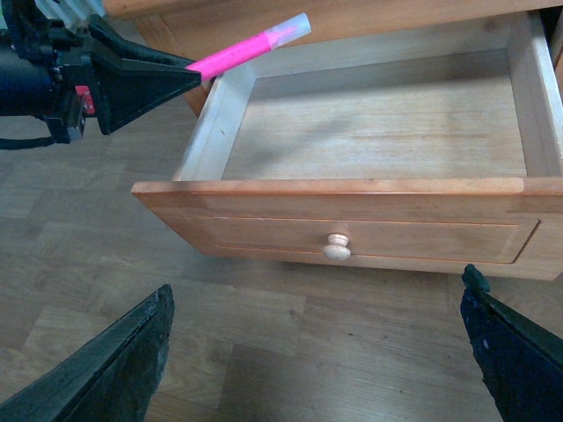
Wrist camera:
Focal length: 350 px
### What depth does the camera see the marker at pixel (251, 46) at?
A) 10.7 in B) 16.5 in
A

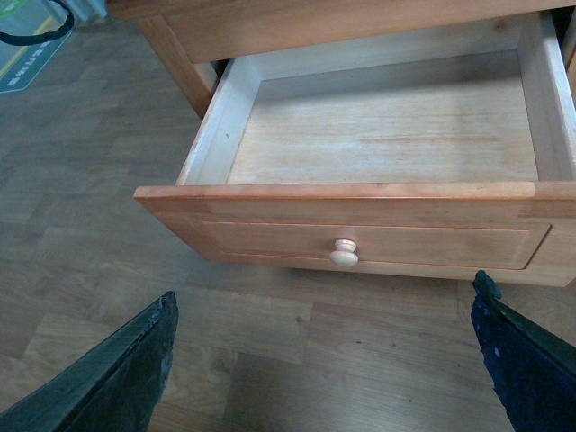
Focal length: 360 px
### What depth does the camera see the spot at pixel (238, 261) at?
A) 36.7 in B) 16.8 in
B

